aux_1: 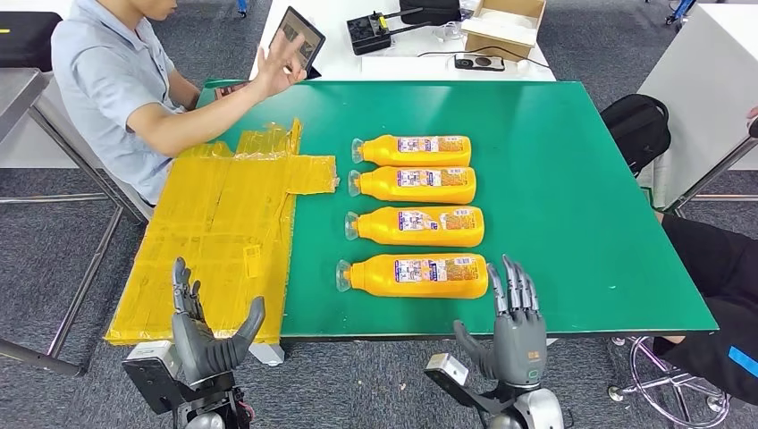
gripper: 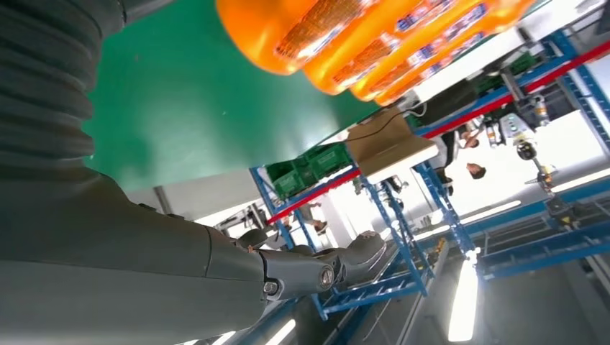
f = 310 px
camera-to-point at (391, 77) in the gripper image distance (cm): 33.6
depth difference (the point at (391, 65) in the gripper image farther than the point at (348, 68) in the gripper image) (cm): 7.0
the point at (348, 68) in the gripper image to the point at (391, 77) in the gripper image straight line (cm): 10.5
